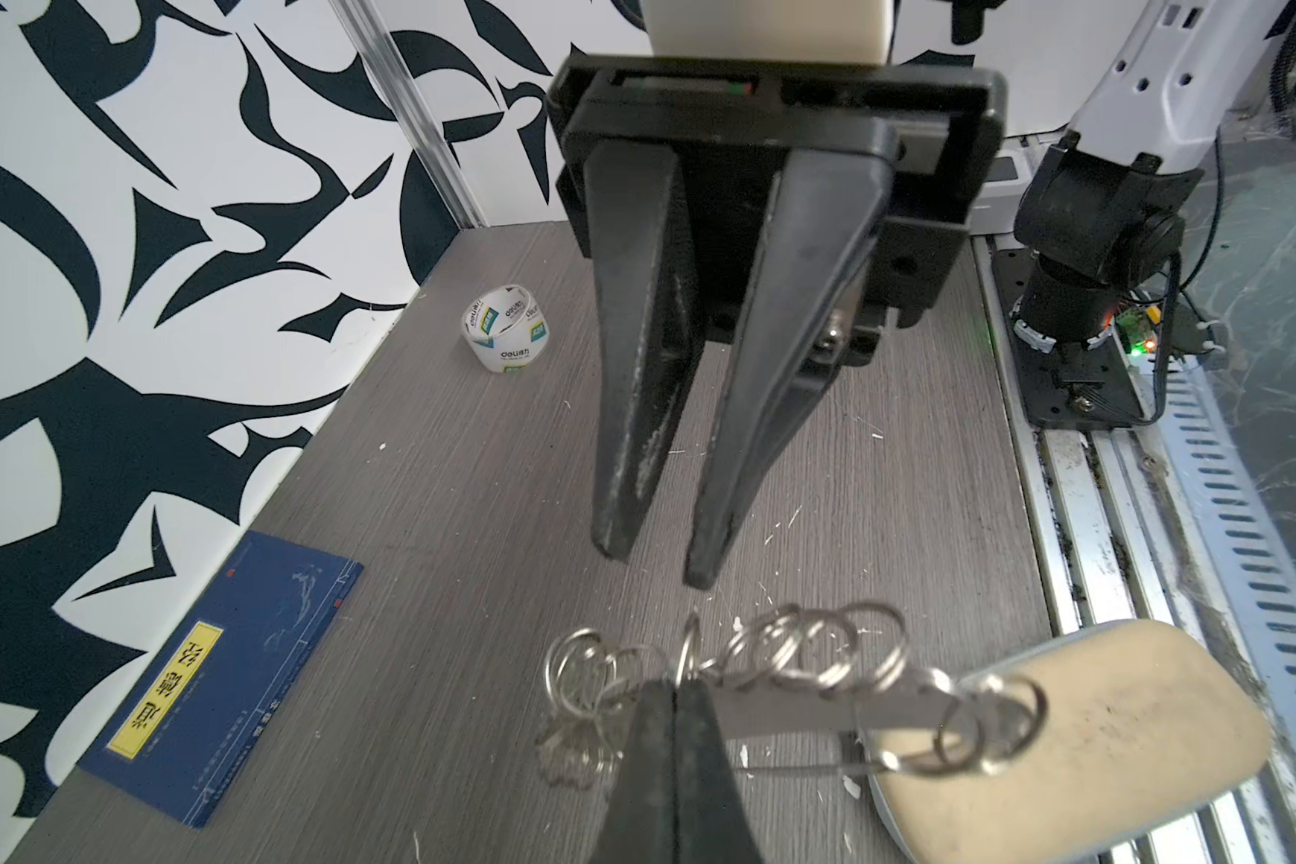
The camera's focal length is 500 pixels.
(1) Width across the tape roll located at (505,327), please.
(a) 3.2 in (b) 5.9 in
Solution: (a) 3.2 in
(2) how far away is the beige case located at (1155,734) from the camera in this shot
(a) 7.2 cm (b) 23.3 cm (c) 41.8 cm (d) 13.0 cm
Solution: (b) 23.3 cm
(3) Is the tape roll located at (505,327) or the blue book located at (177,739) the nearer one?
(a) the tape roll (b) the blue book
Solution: (b) the blue book
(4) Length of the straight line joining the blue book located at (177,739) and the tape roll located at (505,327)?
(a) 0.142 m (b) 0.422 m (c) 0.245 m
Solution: (b) 0.422 m
